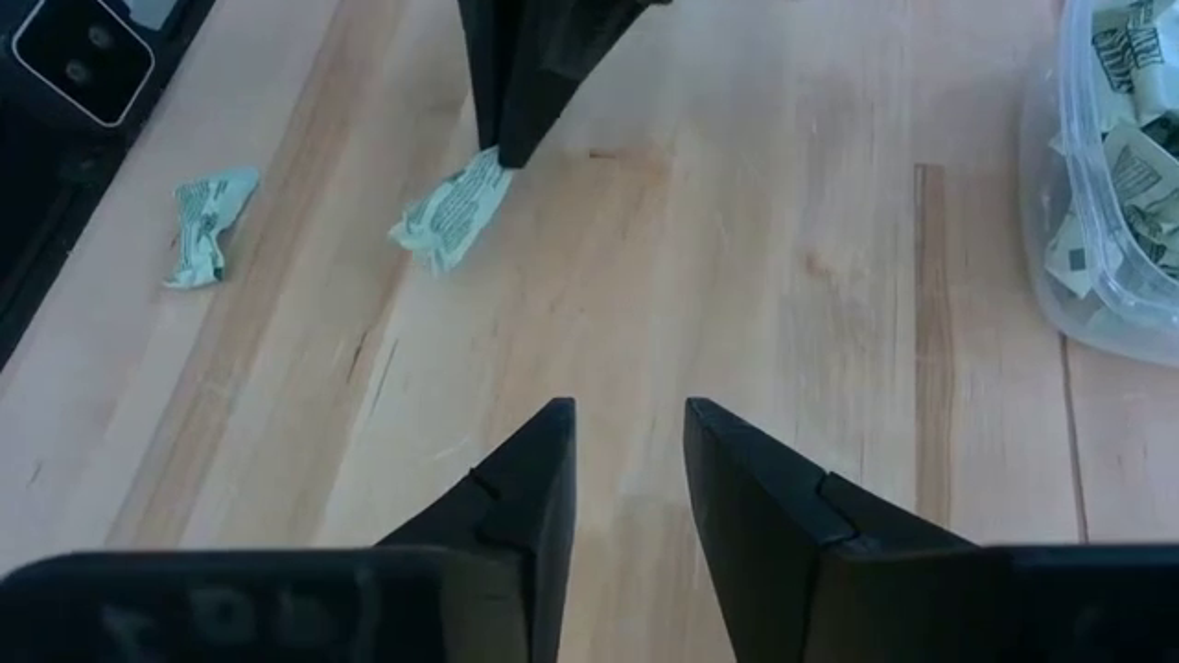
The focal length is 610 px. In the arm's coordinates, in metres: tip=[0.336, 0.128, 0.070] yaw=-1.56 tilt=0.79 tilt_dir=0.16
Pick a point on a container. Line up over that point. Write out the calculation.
Container: pixel (1124, 319)
Spot straight below the gripper: (660, 496)
Offset right in the picture ≈ 0.127 m
Offset up in the picture ≈ 0.041 m
Picture right, in the arm's axes = (cos(yaw), sin(yaw)) = (cos(-1.56), sin(-1.56)) = (0.011, -1.000)
Picture up, in the arm's axes = (-sin(yaw), cos(yaw)) = (1.000, 0.011)
Move = offset right × picture right + offset up × picture up = 0.127 × (0.011, -1.000) + 0.041 × (1.000, 0.011) = (0.042, -0.127) m
New position = tip + move = (0.336, 0.128) + (0.042, -0.127) = (0.378, 0.001) m
Distance to move = √(0.042² + (-0.127)²) = 0.134 m
Lined up already (within 0.02 m)? 0.134 ≥ 0.02, so no
